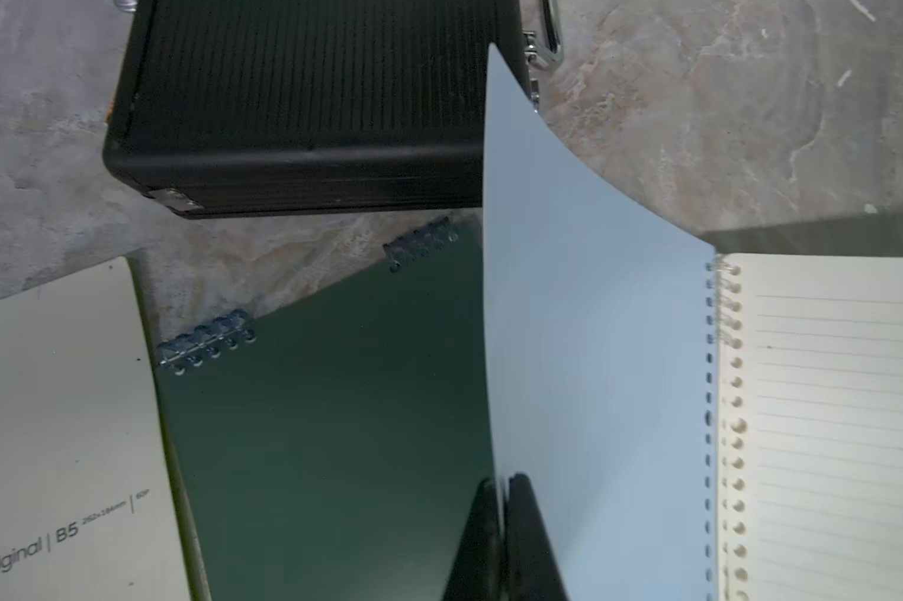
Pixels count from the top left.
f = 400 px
Operator: In the gripper's own frame, what is the left/right and up/down move toward the black case near (311, 56) (cm)?
Robot: Left 9.9 centimetres; up 8.4 centimetres.
Operator: Report fingertip-to-beige notebook near (47, 395) range. Report lengths in cm.
Robot: 26.7 centimetres.
Operator: Distance from the end of the fingers to the dark green notebook near (323, 425), please. Report lengths in cm.
Robot: 15.4 centimetres.
